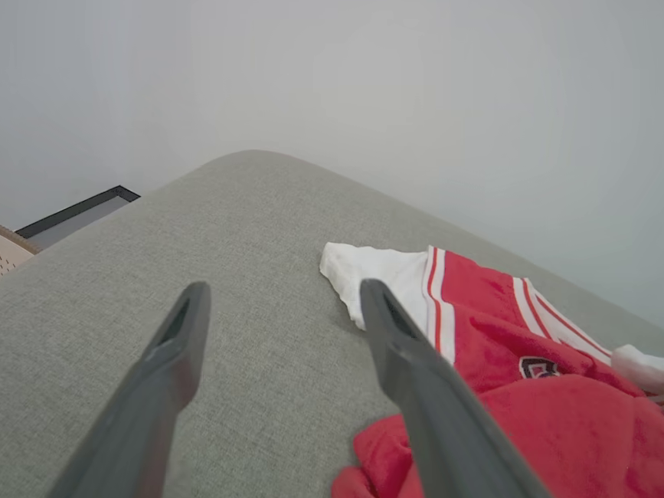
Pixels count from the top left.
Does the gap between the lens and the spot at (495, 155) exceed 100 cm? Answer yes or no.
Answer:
No
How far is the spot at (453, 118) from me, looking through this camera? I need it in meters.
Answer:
0.61 m
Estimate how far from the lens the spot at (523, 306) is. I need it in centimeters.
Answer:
34 cm
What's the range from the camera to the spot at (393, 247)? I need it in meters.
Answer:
0.39 m
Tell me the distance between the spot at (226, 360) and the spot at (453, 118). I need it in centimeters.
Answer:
53 cm
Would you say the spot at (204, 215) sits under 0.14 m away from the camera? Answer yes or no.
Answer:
No
